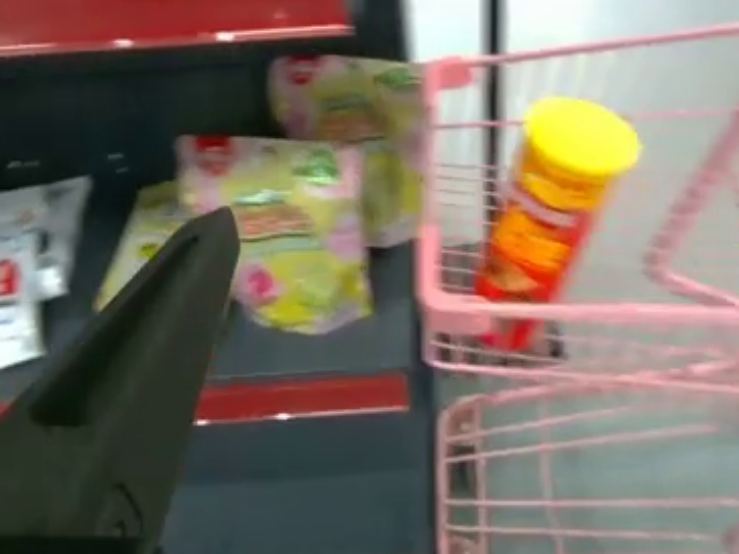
Between the surface at (x=143, y=406) and the surface at (x=226, y=506), the one that comes first in depth is the surface at (x=143, y=406).
Looking at the surface at (x=45, y=530) and the surface at (x=406, y=343), what sits nearer the lens is the surface at (x=45, y=530).
The surface at (x=406, y=343) lies at a distance from the surface at (x=273, y=184) of about 21 cm.
From where the picture was taken, the surface at (x=626, y=259) is about 143 cm away.
